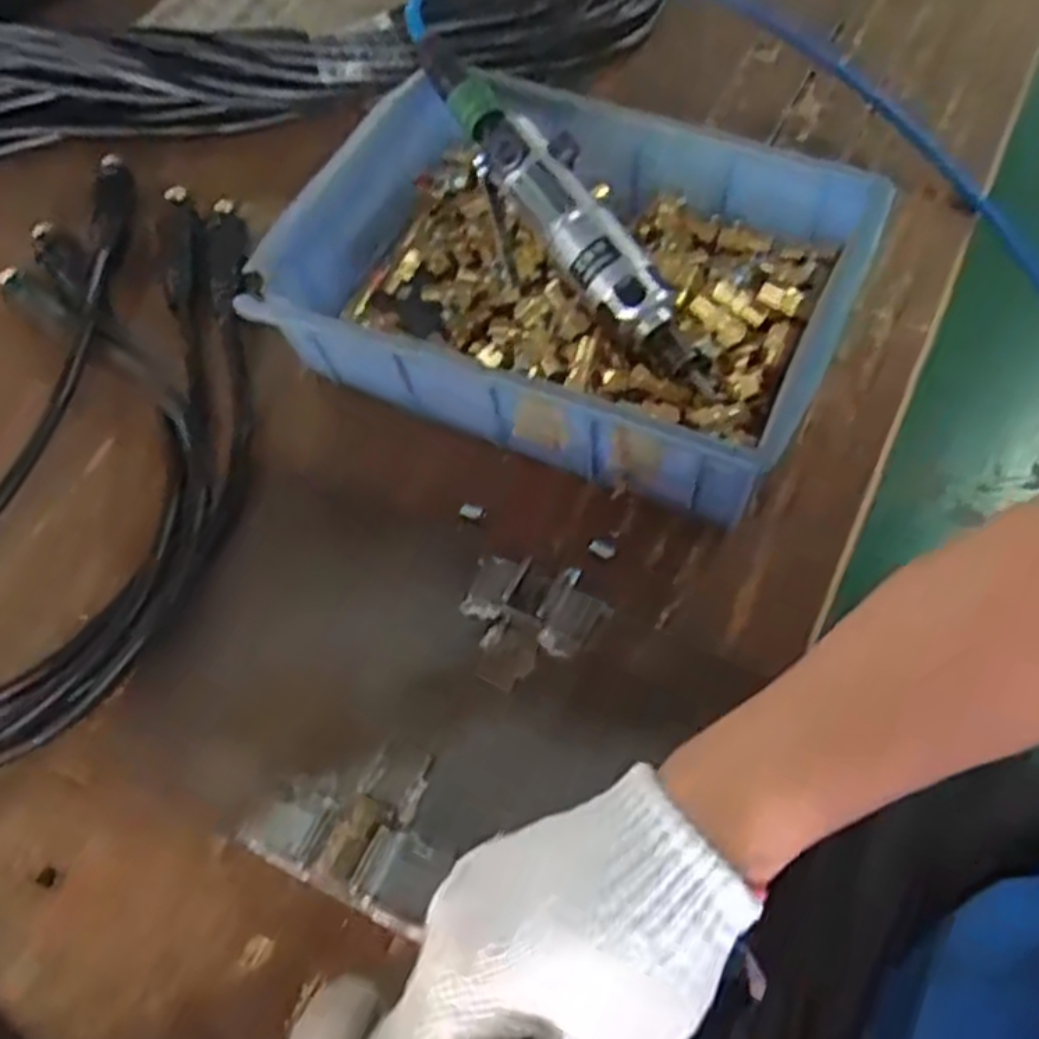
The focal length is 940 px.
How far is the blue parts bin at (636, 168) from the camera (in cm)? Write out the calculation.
Edges: (301, 192), (829, 369)
Actual size ≈ 31.1 cm
Apparent size = √((829 - 301)² + (369 - 192)²) = 557 px
Distance from the camera = focal length · actual size / apparent size = 940 · 31.1 / 557 = 52.5 cm
